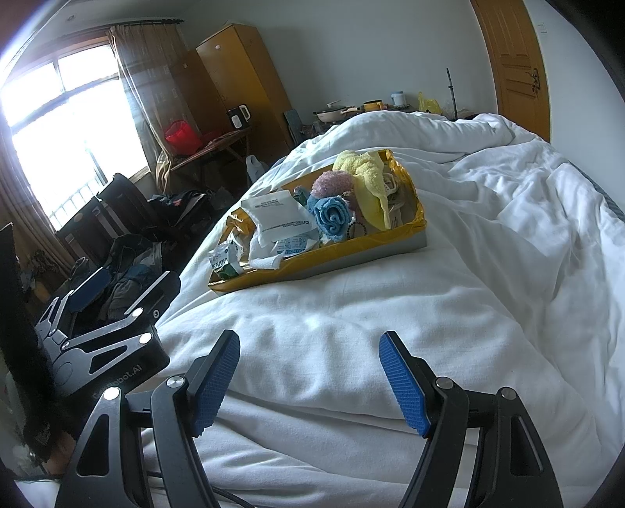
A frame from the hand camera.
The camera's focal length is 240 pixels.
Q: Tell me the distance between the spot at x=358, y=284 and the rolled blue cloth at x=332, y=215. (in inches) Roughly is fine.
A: 3
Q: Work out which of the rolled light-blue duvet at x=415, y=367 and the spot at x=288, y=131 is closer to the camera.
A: can't see any rolled light-blue duvet
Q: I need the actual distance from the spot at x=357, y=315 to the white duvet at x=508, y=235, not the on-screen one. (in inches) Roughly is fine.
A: 11
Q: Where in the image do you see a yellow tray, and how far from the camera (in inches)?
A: x=313, y=264, 10 inches
